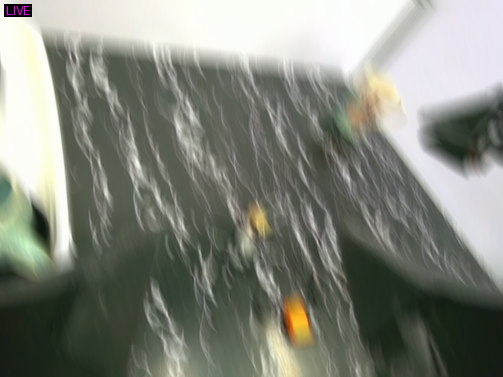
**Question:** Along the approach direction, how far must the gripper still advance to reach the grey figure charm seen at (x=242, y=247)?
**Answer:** About 5.8 in, forward only.

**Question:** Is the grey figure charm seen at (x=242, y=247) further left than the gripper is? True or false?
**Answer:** True.

